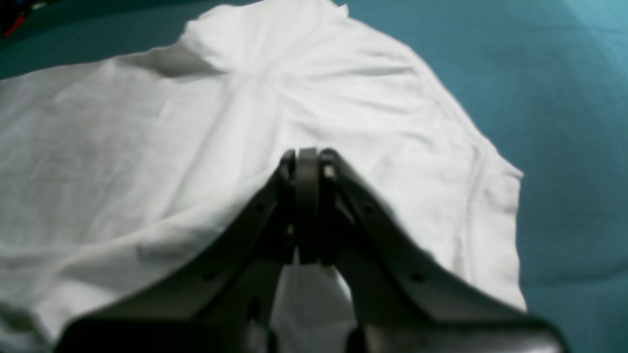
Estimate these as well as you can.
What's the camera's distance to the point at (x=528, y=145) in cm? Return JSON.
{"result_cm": 20.6}
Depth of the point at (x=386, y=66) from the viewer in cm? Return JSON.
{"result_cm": 24.9}
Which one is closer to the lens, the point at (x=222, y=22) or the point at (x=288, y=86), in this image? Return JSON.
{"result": "point at (x=288, y=86)"}
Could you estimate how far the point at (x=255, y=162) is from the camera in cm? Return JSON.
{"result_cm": 21.6}
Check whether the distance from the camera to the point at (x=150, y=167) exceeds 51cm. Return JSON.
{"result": false}
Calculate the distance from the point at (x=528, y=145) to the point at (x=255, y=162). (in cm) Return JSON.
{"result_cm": 21.1}
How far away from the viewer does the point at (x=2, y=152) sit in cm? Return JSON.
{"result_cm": 25.0}
